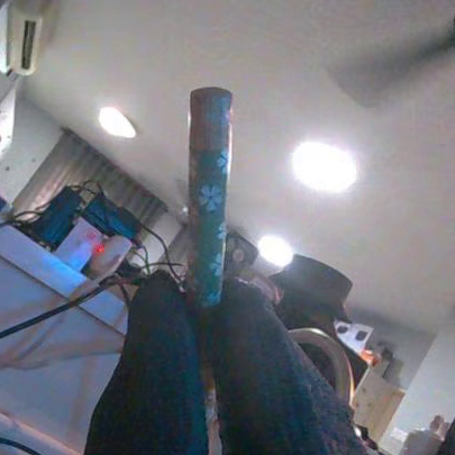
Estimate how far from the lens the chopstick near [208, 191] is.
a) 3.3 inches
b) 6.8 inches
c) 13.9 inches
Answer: a)
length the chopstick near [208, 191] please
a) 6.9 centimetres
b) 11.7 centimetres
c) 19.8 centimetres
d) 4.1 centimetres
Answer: d)
